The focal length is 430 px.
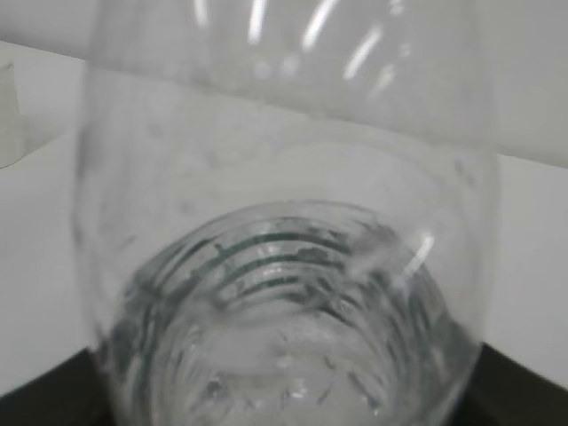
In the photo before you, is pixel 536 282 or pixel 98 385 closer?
pixel 98 385

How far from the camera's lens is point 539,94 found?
41.7 cm

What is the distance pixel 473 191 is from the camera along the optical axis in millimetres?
380

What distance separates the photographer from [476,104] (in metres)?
0.425

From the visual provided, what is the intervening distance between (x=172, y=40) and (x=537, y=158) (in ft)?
1.279

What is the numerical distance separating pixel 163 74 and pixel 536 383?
40.9 centimetres

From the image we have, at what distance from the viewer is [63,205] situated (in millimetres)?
344

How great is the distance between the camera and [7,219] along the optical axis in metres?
0.331

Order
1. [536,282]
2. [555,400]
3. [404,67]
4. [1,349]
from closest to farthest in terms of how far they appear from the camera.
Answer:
[555,400] < [1,349] < [536,282] < [404,67]

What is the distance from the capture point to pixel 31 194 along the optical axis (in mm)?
356

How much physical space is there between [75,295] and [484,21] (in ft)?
1.314

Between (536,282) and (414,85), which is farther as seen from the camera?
(414,85)

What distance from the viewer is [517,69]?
0.411m

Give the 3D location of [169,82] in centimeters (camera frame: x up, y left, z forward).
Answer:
(10.7, 10.8, 40.8)

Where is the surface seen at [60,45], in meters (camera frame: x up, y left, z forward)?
(0.205, 0.305, 0.594)

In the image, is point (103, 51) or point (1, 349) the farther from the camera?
point (103, 51)

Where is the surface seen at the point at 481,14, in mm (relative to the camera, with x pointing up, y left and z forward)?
(164, -176, 395)

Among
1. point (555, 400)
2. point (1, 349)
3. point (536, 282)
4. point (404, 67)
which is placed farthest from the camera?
point (404, 67)

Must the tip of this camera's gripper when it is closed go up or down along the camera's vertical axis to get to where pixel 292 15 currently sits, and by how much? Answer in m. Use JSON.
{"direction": "up", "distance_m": 0.192}

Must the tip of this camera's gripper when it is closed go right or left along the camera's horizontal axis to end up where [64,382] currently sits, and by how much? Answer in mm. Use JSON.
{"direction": "left", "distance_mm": 34}

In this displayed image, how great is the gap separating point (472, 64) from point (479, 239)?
170mm

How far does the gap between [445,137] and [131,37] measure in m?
0.328

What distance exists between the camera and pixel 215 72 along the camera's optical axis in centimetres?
42.7

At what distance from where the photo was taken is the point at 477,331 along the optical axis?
0.889 ft

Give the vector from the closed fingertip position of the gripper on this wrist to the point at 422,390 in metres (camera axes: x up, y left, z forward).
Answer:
(-0.012, -0.028, -0.036)

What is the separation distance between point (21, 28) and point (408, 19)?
1.725ft

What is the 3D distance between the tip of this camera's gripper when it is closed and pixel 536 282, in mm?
255
